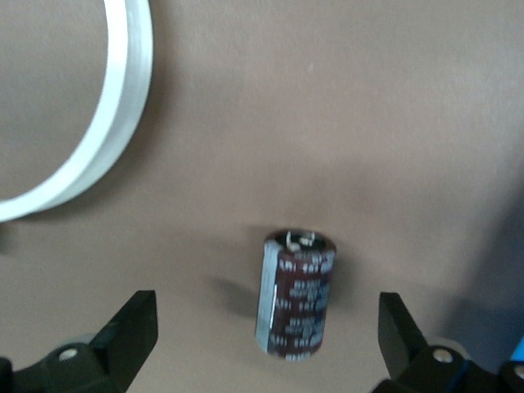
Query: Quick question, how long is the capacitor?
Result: 5.3 cm.
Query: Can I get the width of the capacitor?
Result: Somewhere near 2.8 cm.
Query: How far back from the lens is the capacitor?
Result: Around 14.7 cm.
